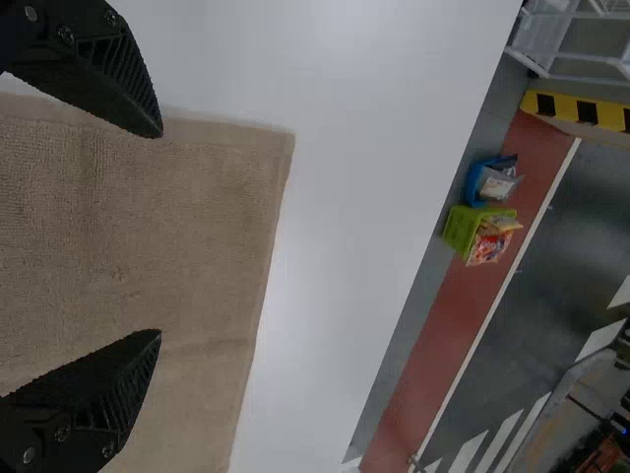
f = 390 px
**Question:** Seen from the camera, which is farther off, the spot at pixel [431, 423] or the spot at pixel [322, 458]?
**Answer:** the spot at pixel [431, 423]

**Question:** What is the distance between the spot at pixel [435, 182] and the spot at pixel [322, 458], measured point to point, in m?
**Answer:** 0.44m

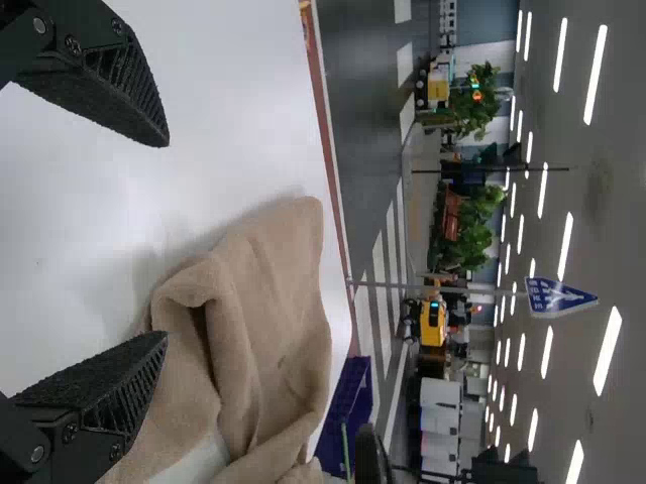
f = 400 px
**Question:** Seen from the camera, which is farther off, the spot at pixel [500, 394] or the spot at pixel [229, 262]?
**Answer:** the spot at pixel [500, 394]

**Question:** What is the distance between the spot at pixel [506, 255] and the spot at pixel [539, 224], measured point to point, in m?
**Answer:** 3.78m

